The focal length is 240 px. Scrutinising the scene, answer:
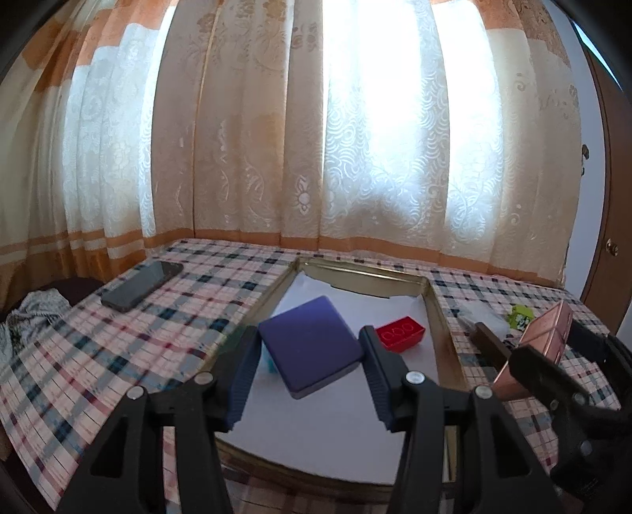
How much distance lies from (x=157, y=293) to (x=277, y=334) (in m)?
0.309

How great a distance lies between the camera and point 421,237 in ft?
1.585

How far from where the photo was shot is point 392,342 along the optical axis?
23.2 centimetres

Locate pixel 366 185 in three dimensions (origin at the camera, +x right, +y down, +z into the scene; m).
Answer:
(0.122, -0.182, 0.484)

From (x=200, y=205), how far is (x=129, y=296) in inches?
11.98

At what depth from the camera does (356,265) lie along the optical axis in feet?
1.159

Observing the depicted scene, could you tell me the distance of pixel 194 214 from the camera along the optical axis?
1.774ft

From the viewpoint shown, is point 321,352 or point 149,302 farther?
point 149,302

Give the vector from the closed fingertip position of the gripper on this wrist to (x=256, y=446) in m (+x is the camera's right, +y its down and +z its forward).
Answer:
(-0.037, 0.092, 0.007)

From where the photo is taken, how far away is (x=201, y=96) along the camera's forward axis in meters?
0.401

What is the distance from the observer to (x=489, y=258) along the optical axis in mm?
467

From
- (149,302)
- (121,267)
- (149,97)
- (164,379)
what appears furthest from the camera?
(121,267)

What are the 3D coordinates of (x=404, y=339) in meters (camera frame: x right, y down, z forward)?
(0.100, 0.072, 0.231)

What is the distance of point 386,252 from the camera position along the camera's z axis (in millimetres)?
523

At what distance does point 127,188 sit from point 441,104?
0.777 metres

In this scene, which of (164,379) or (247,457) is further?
(164,379)

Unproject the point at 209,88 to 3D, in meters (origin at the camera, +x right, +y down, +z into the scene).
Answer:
(-0.220, -0.404, 0.390)

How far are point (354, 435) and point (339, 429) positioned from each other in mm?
13

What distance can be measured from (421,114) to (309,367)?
0.488m

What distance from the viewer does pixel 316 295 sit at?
0.341 m

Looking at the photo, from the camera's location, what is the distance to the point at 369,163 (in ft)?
1.521

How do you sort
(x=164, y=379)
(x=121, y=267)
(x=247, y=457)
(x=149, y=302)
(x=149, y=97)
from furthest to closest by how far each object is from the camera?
1. (x=121, y=267)
2. (x=149, y=97)
3. (x=149, y=302)
4. (x=164, y=379)
5. (x=247, y=457)

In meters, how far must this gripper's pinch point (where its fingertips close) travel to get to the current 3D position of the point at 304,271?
0.239

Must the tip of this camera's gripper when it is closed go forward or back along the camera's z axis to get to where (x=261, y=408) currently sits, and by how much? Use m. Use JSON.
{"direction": "forward", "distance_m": 0.039}

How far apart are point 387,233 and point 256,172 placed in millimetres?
313

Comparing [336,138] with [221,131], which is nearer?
[336,138]

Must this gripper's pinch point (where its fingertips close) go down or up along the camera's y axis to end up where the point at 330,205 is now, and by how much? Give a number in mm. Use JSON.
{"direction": "up", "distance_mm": 167}
